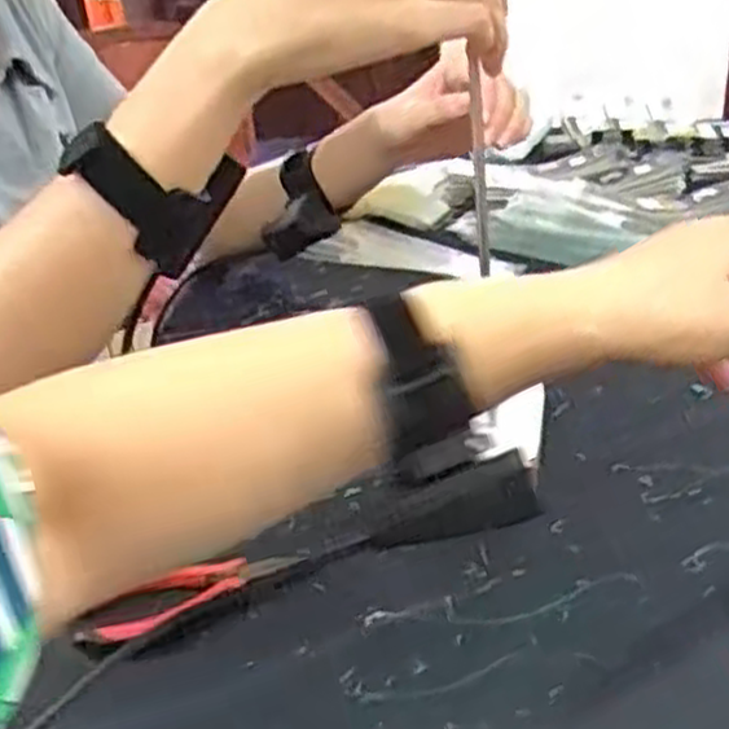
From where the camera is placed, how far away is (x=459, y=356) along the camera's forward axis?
35.3 centimetres

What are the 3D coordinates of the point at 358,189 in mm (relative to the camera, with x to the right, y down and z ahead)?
(-4, -129, 723)

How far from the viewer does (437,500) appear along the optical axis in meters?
0.38

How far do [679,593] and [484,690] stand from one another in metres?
0.11

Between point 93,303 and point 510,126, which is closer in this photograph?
point 93,303

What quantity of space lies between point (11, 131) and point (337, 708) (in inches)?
17.67

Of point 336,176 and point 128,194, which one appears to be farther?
point 336,176

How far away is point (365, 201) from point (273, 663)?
0.54 m

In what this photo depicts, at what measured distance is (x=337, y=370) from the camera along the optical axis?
34.8 centimetres

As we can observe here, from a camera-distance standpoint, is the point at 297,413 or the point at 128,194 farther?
the point at 128,194

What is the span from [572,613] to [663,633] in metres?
0.04

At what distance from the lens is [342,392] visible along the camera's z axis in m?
0.35

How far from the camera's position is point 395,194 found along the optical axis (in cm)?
91.3

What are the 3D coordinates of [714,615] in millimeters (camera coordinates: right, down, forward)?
(167, 120, 448)

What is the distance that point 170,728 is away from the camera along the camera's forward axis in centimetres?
42.3

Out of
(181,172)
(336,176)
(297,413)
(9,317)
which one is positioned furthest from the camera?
(336,176)

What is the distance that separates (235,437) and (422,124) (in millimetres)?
338

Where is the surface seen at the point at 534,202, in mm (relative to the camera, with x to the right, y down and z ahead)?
(153, -146, 864)

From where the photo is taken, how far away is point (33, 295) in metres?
0.46

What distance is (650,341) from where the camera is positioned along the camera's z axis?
1.198 ft

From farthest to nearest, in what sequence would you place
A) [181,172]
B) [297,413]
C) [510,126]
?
1. [510,126]
2. [181,172]
3. [297,413]

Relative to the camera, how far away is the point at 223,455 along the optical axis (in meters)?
0.35

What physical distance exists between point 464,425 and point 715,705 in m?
0.17
